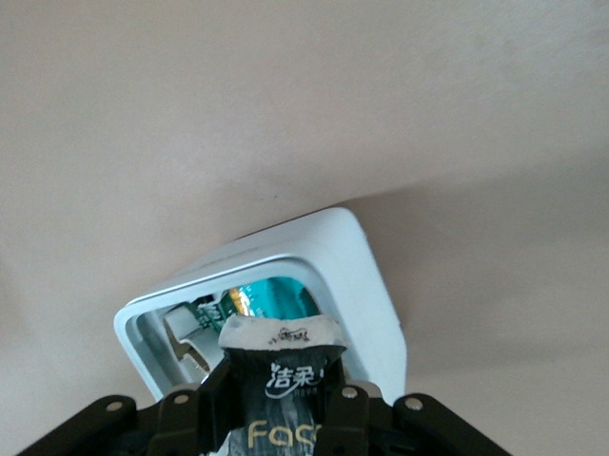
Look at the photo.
Looking at this photo, would you say the black printed packet at pixel <285, 375> is nearer to the camera than point <301, 84>? -> yes
Give me the range from the camera to point <398, 261>. Round it. Answer in a sentence. -> In camera coordinates, point <398, 261> has a depth of 29 centimeters.
Of point <99, 270> and point <578, 410>, which one is farther from the camera? Answer in a sentence. -> In this photo, of point <578, 410> and point <99, 270>, the more distant one is point <99, 270>.
